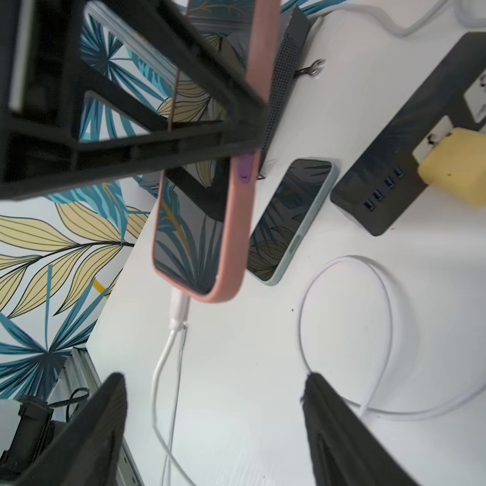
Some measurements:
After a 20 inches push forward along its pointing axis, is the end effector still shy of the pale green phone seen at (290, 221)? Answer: No
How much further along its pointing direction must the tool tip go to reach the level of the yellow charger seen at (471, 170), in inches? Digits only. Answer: 5.1
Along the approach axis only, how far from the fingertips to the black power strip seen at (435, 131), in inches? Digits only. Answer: 6.3
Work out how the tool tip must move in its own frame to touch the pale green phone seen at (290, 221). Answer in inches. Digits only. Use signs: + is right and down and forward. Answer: [+3.4, +2.5, +9.3]
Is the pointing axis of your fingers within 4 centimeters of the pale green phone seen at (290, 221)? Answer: No
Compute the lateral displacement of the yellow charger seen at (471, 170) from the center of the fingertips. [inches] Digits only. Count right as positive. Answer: +6.8
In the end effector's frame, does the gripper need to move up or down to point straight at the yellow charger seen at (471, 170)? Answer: up
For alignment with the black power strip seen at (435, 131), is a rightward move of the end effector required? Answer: Yes
